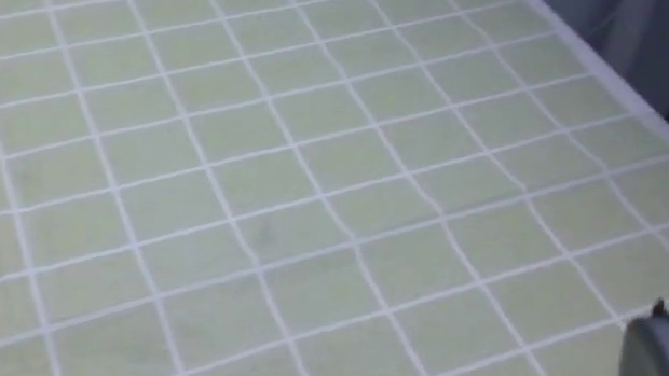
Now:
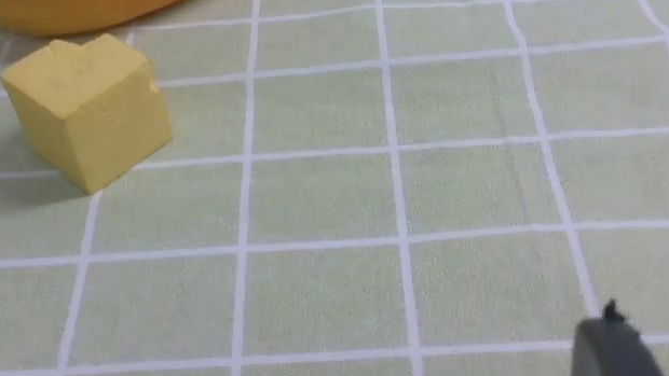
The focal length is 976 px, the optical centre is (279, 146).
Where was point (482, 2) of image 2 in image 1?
[10, 277]
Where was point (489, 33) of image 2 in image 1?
[17, 311]
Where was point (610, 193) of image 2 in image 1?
out of view
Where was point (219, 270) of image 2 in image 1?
out of view
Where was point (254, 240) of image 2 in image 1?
out of view
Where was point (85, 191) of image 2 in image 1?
out of view
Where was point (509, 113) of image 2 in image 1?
out of view
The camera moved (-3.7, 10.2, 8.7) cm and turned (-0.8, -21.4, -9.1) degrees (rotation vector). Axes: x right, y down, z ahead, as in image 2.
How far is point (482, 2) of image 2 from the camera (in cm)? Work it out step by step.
Same point in image 1: (10, 277)
Lens distortion: small
Corrected for the turn = (10, 277) rotated by (0.8, 21.4, 9.1) degrees = (364, 245)
Disparity in y = 245 - 2 = 243 px
Pixels from centre = 245 - 146 = 99 px
Depth = (focal length · move down - pixels from centre · move ahead) / disparity = (976 · 10.2 - 99 · 8.7) / 243 = (9955.2 - 861.3) / 243 = 9093.9 / 243 = 37.4 cm
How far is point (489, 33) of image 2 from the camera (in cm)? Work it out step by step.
Same point in image 1: (17, 311)
Lens distortion: small
Corrected for the turn = (17, 311) rotated by (0.8, 21.4, 9.1) degrees = (366, 278)
Disparity in y = 278 - 33 = 245 px
Pixels from centre = 278 - 146 = 132 px
Depth = (focal length · move down - pixels from centre · move ahead) / disparity = (976 · 10.2 - 132 · 8.7) / 245 = (9955.2 - 1148.4) / 245 = 8806.8 / 245 = 35.9 cm
